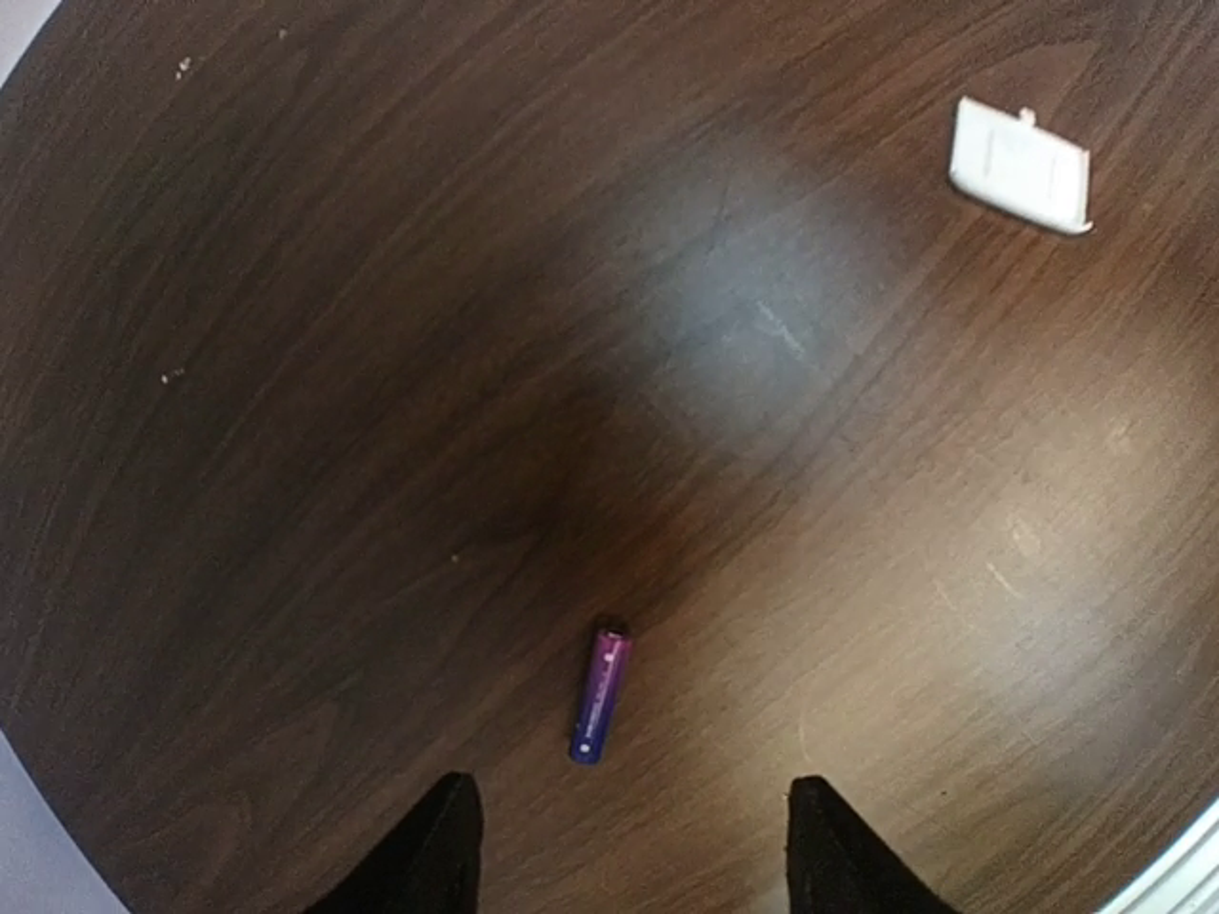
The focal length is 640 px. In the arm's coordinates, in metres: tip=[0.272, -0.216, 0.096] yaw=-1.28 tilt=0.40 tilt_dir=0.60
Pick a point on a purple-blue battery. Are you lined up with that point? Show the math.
Purple-blue battery: at (612, 646)
Spot straight below the gripper: (673, 640)
Gap right in the picture ≈ -0.017 m
Gap up in the picture ≈ 0.000 m
Picture right, in the arm's axes = (cos(yaw), sin(yaw)) = (cos(-1.28), sin(-1.28)) = (0.287, -0.958)
Picture up, in the arm's axes = (-sin(yaw), cos(yaw)) = (0.958, 0.287)
Move = gap right × picture right + gap up × picture up = -0.017 × (0.287, -0.958) + 0.000 × (0.958, 0.287) = (-0.005, 0.016) m
Target = tip + move = (0.272, -0.216) + (-0.005, 0.016) = (0.267, -0.200) m
Length of the move = √((-0.005)² + 0.016²) = 0.017 m
Lined up (within 0.02 m)? 0.017 < 0.02, so yes
